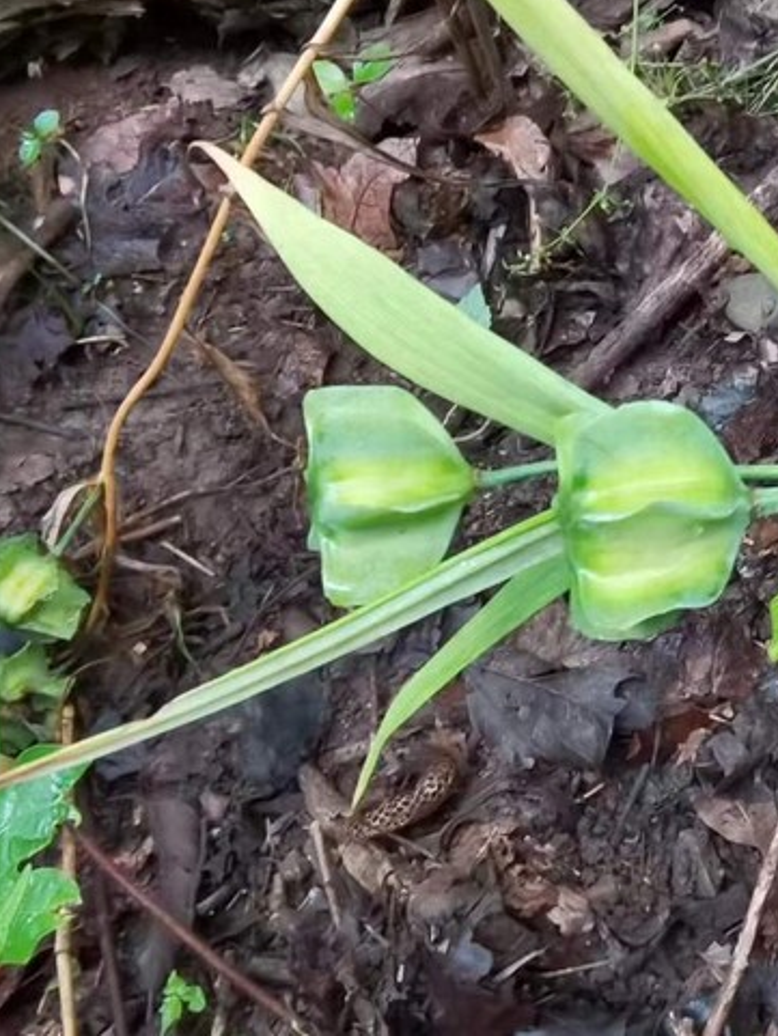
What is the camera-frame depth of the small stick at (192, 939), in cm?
26.9
